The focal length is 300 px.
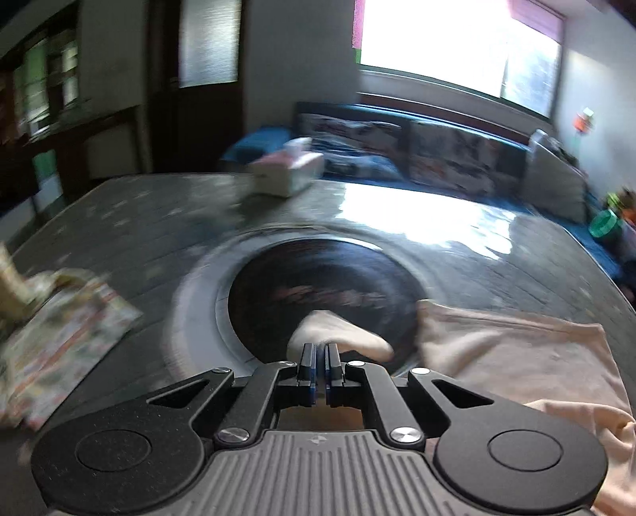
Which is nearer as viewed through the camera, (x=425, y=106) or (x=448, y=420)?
(x=448, y=420)

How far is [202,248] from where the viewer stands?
37.2 cm

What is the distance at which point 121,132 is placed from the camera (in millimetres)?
1894

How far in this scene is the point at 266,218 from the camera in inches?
17.47

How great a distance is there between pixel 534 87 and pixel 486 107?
78.0cm

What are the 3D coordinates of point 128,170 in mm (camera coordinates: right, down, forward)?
(-1747, -970, 2130)

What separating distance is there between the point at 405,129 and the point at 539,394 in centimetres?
187.6

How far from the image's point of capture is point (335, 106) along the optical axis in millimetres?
1701

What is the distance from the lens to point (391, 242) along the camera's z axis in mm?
415

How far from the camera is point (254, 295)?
31.2cm

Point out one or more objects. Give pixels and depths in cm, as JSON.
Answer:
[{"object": "dark round inset", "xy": [318, 294], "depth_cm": 32.0}]

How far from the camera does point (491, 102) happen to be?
2.079m

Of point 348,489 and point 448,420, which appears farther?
point 448,420

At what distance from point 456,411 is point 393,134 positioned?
1941 mm

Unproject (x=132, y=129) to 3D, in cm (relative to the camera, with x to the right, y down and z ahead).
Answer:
(-160.5, -125.7, 189.7)

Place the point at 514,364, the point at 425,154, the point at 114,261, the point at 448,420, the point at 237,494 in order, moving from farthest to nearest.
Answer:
the point at 425,154
the point at 114,261
the point at 514,364
the point at 448,420
the point at 237,494

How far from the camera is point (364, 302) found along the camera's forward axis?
1.037ft

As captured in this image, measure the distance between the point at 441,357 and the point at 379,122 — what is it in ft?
5.935
